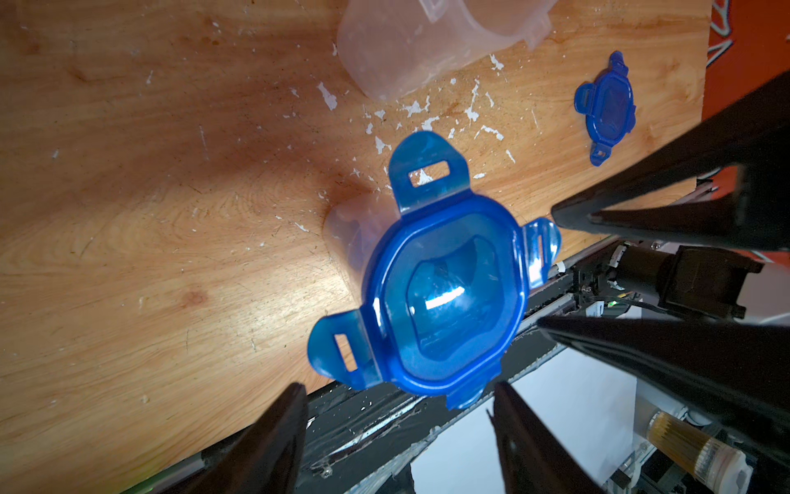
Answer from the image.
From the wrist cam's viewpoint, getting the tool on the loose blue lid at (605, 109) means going up.
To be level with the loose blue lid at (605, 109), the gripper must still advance 32 cm.
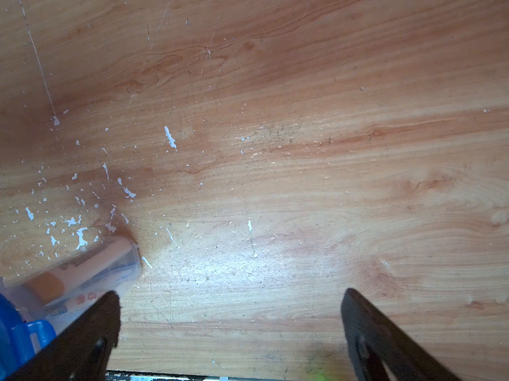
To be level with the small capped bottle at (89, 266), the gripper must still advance 11 cm.
